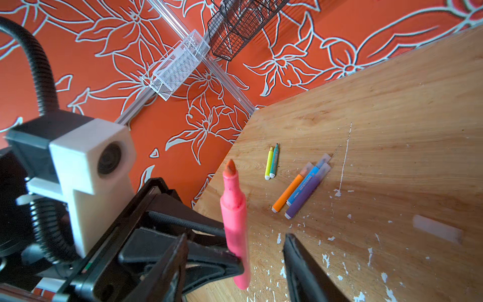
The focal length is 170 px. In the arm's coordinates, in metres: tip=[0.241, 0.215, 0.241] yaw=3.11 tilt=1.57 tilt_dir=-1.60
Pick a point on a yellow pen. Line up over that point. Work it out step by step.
Yellow pen: at (269, 163)
Going straight down, the gripper lands: below the picture
Offset right in the picture ≈ -0.052 m
Offset up in the picture ≈ 0.362 m
Picture right, in the arm's axes = (cos(yaw), sin(yaw)) = (cos(3.11), sin(3.11)) = (-1.000, 0.032)
Picture up, in the arm's axes = (-sin(yaw), cos(yaw)) = (-0.032, -1.000)
Move = offset right × picture right + offset up × picture up = -0.052 × (-1.000, 0.032) + 0.362 × (-0.032, -1.000) = (0.040, -0.364) m
Goal = tip + move = (0.241, 0.215) + (0.040, -0.364) = (0.281, -0.149) m
Distance to move = √(0.040² + (-0.364)²) = 0.366 m
Lined up before moving (within 0.02 m)? 0.366 ≥ 0.02, so no
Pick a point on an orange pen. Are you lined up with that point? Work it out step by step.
Orange pen: at (287, 193)
Going straight down, the gripper lands: below the picture
Offset right in the picture ≈ -0.036 m
Offset up in the picture ≈ 0.231 m
Picture right, in the arm's axes = (cos(yaw), sin(yaw)) = (cos(3.11), sin(3.11)) = (-1.000, 0.032)
Picture up, in the arm's axes = (-sin(yaw), cos(yaw)) = (-0.032, -1.000)
Move = offset right × picture right + offset up × picture up = -0.036 × (-1.000, 0.032) + 0.231 × (-0.032, -1.000) = (0.029, -0.232) m
Goal = tip + move = (0.241, 0.215) + (0.029, -0.232) = (0.270, -0.017) m
Distance to move = √(0.029² + (-0.232)²) = 0.234 m
Lined up (within 0.02 m)? 0.234 ≥ 0.02, so no
